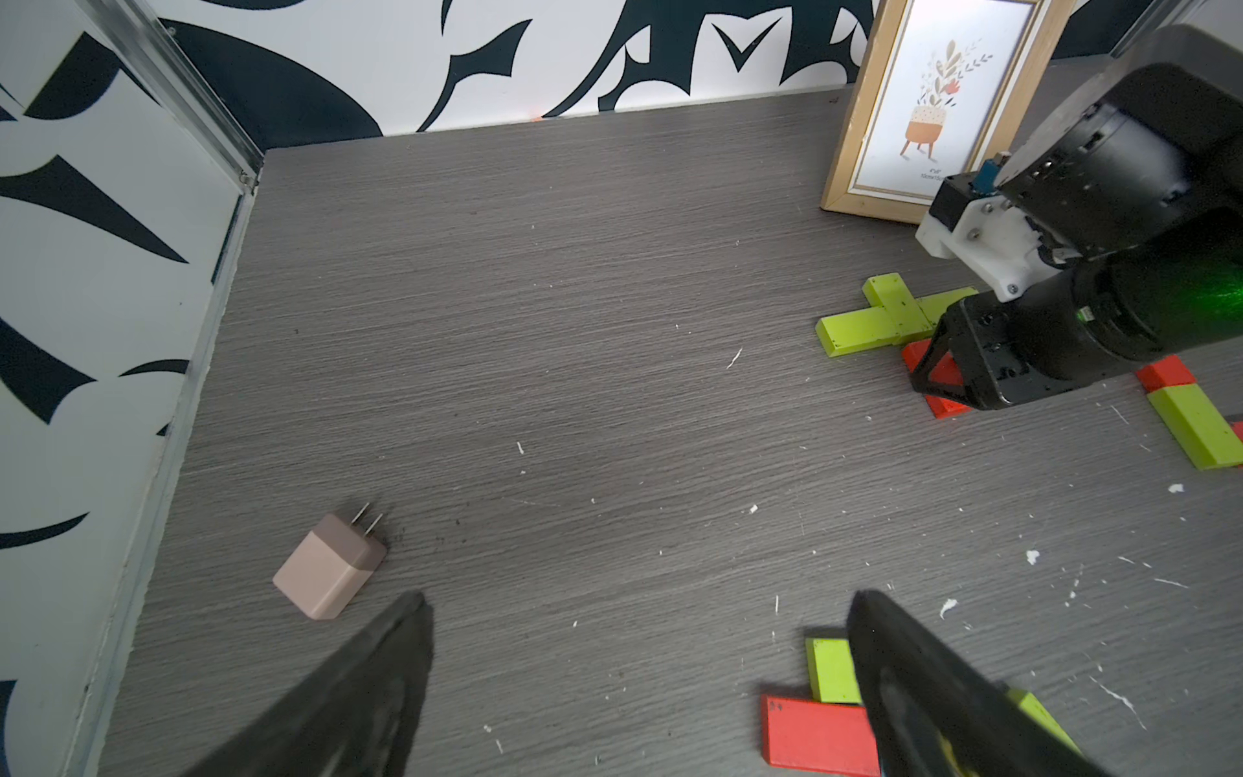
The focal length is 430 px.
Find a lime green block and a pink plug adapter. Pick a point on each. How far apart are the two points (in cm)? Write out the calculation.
Lime green block: at (830, 665), depth ~ 25.6 cm
Pink plug adapter: at (321, 575), depth ~ 26.7 cm
Offset in the image plane ~ 31.2 cm
Depth offset = 26.7 - 25.6 = 1.1 cm
Distance = sqrt(offset in the image plane**2 + depth offset**2) = sqrt(31.2**2 + 1.1**2) = 31.2 cm
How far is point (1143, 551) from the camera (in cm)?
30.0
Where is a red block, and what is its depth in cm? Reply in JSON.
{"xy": [817, 737], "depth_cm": 24.1}
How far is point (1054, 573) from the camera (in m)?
0.29
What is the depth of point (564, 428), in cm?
33.7
